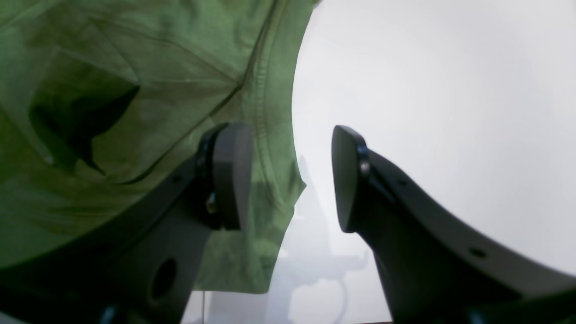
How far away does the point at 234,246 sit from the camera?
0.19 metres

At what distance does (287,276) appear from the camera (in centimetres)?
20.9

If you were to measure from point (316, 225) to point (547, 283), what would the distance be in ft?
0.56

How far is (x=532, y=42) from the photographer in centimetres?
21.9

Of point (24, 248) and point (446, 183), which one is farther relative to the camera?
point (446, 183)

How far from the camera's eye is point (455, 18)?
201mm

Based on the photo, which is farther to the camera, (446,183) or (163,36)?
(446,183)

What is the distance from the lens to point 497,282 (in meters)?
0.04

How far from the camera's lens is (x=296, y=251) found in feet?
0.68

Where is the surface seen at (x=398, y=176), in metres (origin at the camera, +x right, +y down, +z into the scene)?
(0.035, 0.004, 0.078)

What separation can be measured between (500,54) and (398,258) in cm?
24.7

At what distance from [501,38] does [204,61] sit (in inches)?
9.86

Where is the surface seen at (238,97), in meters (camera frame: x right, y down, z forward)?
(-0.036, -0.046, 0.176)

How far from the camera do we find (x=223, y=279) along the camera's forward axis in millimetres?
194

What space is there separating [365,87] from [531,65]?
16.8 centimetres

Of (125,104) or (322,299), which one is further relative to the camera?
(322,299)

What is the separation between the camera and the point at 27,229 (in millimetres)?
142

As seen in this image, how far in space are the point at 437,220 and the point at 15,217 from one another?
21.1 centimetres

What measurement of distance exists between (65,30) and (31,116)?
0.188 ft

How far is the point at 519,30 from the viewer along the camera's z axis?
0.705ft

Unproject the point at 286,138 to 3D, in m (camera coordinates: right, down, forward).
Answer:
(-0.002, -0.018, 0.187)
